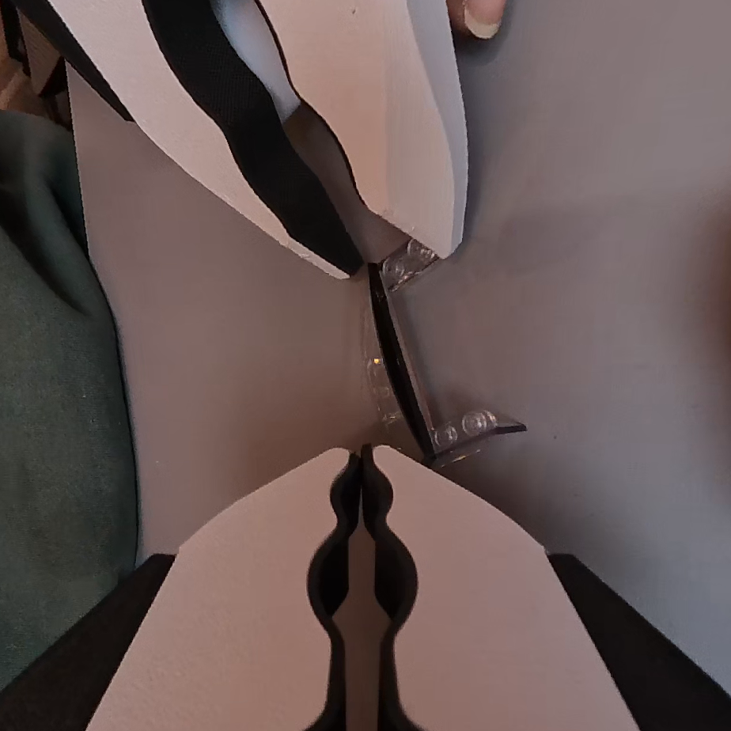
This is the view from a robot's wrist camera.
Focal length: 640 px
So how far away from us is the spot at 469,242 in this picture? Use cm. 15.4 cm
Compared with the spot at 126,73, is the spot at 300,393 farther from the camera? yes
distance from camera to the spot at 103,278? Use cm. 29.3 cm
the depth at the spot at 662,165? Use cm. 12.5 cm
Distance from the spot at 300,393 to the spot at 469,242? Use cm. 7.1 cm
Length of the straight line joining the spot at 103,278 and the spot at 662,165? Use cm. 23.8 cm
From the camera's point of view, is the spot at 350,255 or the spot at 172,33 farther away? the spot at 350,255
